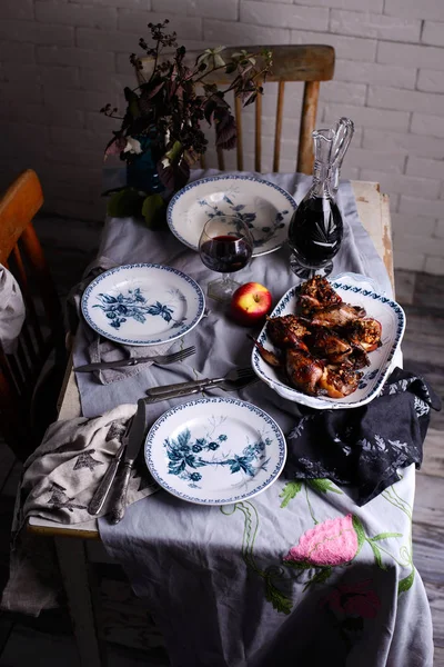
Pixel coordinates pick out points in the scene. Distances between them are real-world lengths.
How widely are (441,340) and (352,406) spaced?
1.29 meters

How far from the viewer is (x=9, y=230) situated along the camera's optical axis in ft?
4.30

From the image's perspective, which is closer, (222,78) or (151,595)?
(151,595)

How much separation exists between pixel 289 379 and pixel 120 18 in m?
1.49

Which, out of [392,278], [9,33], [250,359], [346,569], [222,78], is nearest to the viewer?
[346,569]

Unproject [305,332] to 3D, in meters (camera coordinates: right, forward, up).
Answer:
(0.13, 1.16, 0.00)

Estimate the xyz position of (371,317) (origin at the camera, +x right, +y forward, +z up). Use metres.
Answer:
(0.25, 1.22, 0.03)

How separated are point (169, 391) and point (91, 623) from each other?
39cm

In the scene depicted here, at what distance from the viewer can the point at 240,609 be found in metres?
1.00

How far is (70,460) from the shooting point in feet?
3.27

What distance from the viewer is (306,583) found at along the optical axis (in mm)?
952

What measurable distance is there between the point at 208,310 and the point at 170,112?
1.23 feet

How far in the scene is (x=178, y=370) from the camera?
1168mm

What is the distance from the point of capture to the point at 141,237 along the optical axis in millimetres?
1452

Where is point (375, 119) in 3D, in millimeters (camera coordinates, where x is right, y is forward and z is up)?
(465, 2176, 646)

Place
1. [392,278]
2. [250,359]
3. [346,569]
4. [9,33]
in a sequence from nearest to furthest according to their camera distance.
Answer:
[346,569] → [250,359] → [392,278] → [9,33]

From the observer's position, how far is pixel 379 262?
1.40m

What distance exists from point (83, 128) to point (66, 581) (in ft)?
5.53

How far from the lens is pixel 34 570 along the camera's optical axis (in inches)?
41.8

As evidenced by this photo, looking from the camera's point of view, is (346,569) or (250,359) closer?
(346,569)

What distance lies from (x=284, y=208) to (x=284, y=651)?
845 mm

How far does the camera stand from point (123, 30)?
2143mm

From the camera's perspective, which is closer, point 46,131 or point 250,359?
point 250,359
